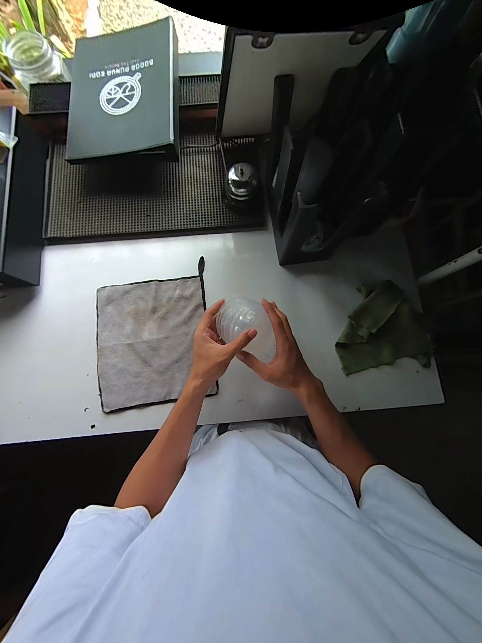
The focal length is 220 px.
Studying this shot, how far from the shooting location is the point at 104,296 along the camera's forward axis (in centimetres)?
47.7

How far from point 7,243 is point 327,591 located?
668 mm

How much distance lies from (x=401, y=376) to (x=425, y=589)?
36.2 centimetres

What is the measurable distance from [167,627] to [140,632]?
0.019 metres

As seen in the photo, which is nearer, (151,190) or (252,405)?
(252,405)

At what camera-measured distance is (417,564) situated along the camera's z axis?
0.187 metres

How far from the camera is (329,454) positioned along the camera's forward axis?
359 millimetres

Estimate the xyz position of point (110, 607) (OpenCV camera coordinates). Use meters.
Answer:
(-0.102, 0.223, 0.171)

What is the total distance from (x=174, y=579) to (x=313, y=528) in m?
0.127

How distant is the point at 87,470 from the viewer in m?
1.484

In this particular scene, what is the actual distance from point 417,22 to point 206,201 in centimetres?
40.5

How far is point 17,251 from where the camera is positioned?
43.6 cm

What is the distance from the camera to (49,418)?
0.447 metres

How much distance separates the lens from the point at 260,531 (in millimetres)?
211

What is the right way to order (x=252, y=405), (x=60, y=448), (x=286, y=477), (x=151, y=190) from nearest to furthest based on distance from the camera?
(x=286, y=477) → (x=252, y=405) → (x=151, y=190) → (x=60, y=448)

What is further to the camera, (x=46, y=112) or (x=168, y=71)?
(x=46, y=112)

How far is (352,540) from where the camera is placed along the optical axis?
0.195 meters

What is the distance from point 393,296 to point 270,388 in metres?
0.306

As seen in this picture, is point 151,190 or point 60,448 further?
point 60,448

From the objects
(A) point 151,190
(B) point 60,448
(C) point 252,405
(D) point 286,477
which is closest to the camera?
(D) point 286,477

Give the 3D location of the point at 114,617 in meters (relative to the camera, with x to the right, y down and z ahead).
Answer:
(-0.095, 0.222, 0.164)

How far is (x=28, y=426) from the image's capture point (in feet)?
1.438

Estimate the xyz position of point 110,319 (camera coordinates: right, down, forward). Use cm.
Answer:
(-27.9, -0.4, 46.8)
